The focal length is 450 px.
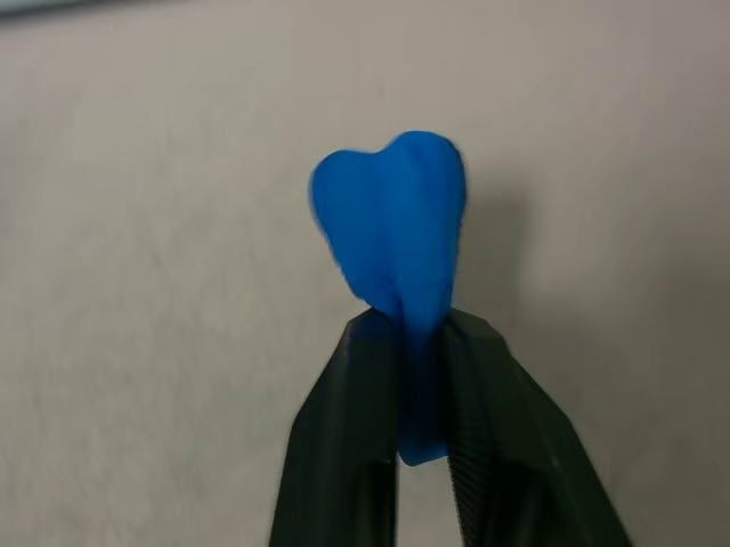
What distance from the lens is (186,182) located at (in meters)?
0.161

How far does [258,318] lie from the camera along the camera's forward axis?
0.469 feet

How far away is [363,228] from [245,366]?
67mm

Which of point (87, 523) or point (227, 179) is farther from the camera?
point (227, 179)

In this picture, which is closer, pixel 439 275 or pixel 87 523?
pixel 439 275

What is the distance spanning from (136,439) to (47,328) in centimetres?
5.0

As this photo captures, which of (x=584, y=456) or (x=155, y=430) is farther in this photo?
(x=155, y=430)

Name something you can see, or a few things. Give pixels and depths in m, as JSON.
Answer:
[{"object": "eraser", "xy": [392, 229], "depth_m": 0.095}]

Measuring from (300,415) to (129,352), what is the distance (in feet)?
0.320

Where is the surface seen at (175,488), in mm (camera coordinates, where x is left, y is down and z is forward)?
(53, 62, 128)

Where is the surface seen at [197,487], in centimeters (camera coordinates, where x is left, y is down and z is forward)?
(4.6, 6.1, 12.8)

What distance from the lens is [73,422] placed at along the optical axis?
5.35 inches

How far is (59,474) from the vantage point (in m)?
0.131

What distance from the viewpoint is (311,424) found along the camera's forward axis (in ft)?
0.217

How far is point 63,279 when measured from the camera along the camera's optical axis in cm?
15.2

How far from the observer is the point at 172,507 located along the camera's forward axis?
12.6 centimetres

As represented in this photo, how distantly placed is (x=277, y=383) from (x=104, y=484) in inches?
2.25

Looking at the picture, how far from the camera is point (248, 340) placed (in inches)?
5.54
